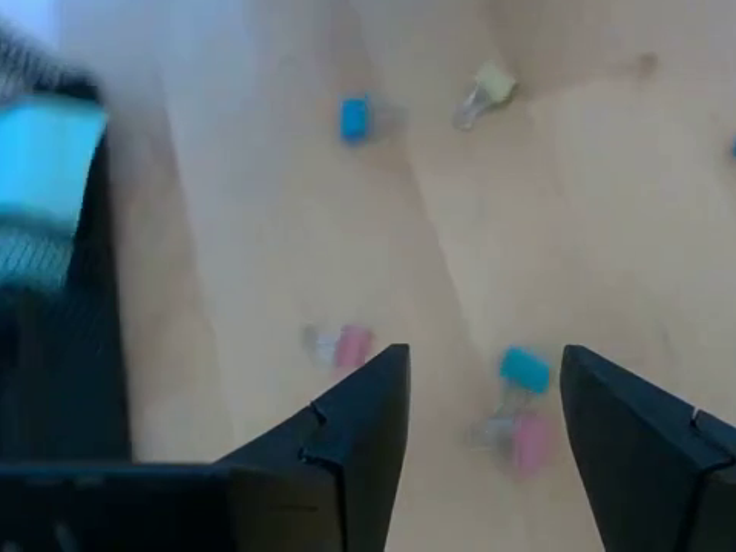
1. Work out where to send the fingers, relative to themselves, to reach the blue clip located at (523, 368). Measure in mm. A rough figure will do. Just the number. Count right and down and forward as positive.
16, 25, 43
